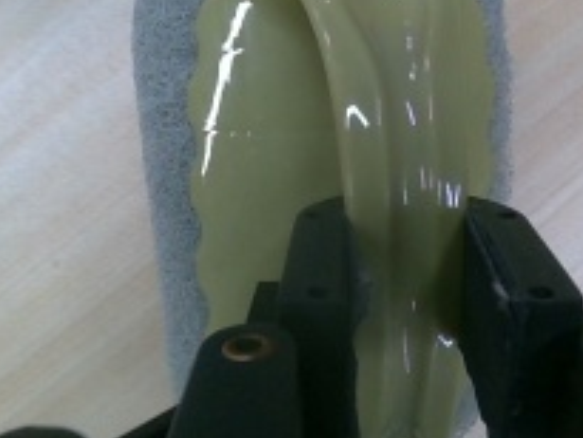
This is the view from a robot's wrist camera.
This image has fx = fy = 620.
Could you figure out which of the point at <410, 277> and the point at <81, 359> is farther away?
Given the point at <410, 277> and the point at <81, 359>, the farther one from the lens is the point at <81, 359>.
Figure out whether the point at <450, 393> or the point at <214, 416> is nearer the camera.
Out of the point at <214, 416> and the point at <450, 393>, closest to the camera is the point at <214, 416>.
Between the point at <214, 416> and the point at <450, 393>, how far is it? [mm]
In the real scene, the point at <450, 393> and the point at <214, 416> are separated by 64 millimeters, point to point.
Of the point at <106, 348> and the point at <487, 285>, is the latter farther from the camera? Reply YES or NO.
NO
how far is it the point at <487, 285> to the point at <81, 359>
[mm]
Measured point to point, the point at <487, 285> and the point at <81, 359> are 130 millimeters apart.
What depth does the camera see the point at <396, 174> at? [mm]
The point at <396, 174> sits 101 millimeters from the camera.
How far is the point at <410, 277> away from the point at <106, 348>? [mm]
As the crow flies, the point at <410, 277> to the point at <106, 348> is 107 millimeters.
